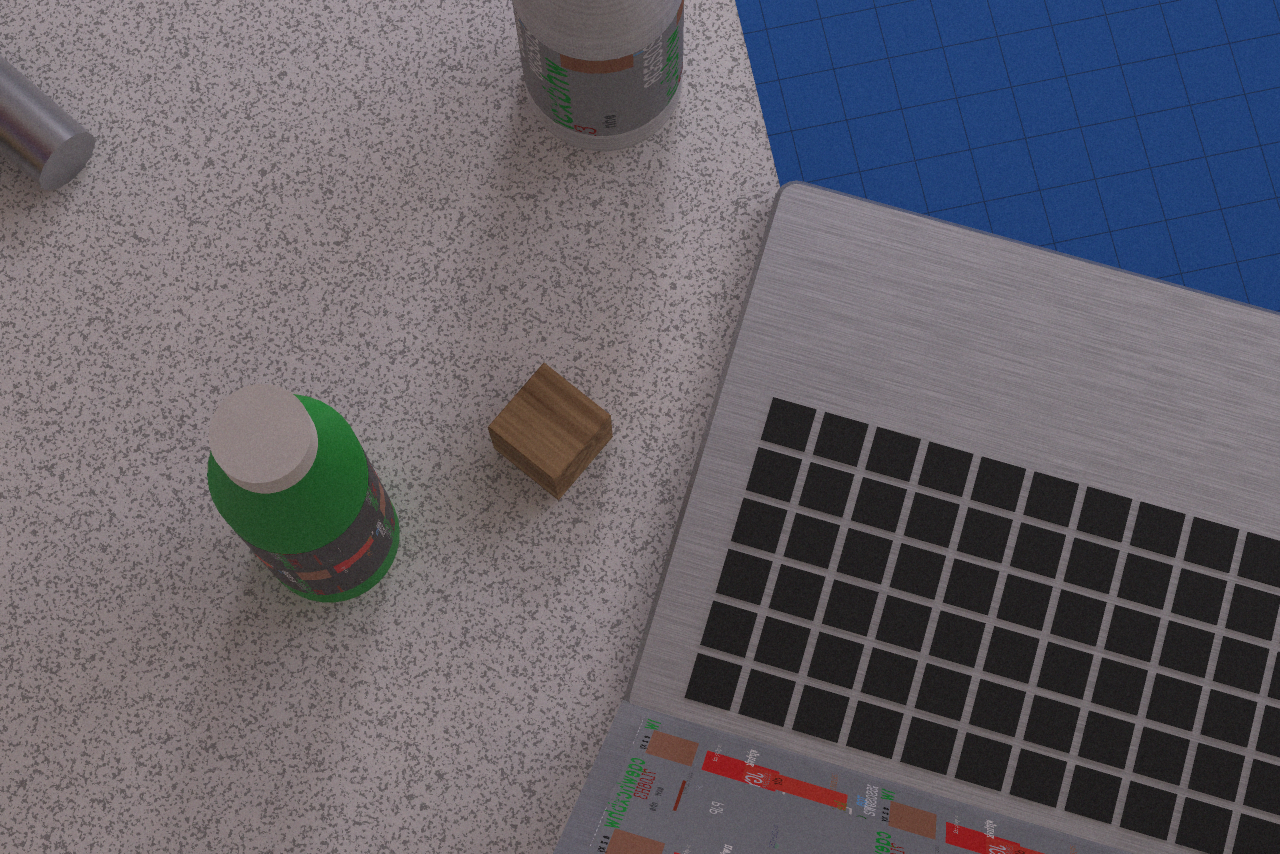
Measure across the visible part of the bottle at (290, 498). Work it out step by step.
True size ≈ 4.6 cm
Edges: (241, 538), (359, 444)
Size in pixels = √((359 − 241)² + (538 − 444)²) = 151 px
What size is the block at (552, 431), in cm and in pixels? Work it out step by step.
True size ≈ 3.6 cm
Edges: (511, 399), (590, 462)
Size in pixels = √((590 − 511)² + (462 − 399)²) = 101 px
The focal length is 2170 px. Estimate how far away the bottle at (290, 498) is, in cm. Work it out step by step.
Distance = focal length × true size ÷ size in pixels = 2170 × 4.6 ÷ 151 = 66.1 cm
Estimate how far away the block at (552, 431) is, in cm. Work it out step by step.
Distance = focal length × true size ÷ size in pixels = 2170 × 3.6 ÷ 101 = 77.3 cm
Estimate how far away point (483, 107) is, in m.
0.81
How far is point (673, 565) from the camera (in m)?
0.75
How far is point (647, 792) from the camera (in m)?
0.68
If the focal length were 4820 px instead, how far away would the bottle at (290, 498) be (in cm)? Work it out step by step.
Distance = focal length × true size ÷ size in pixels = 4820 × 4.6 ÷ 151 = 146.8 cm
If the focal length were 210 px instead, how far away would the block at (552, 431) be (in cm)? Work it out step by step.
Distance = focal length × true size ÷ size in pixels = 210 × 3.6 ÷ 101 = 7.5 cm
